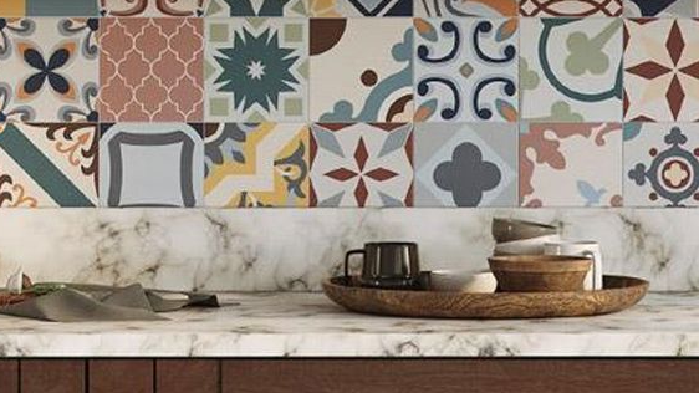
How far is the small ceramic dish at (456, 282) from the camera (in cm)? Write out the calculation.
Edges: (424, 281), (496, 282)
Actual size ≈ 10.7 cm
Size in pixels = sqrt((496 - 424)^2 + (282 - 281)^2) = 72 px
Focal length ≈ 2120 px
Distance from the camera = focal length * actual size / size in pixels = 2120 * 10.7 / 72 = 315.1 cm
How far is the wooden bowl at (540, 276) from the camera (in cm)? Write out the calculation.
Edges: (492, 273), (591, 273)
Actual size ≈ 14.6 cm
Size in pixels = 591 - 492 = 99 px
Distance from the camera = focal length * actual size / size in pixels = 2120 * 14.6 / 99 = 312.6 cm
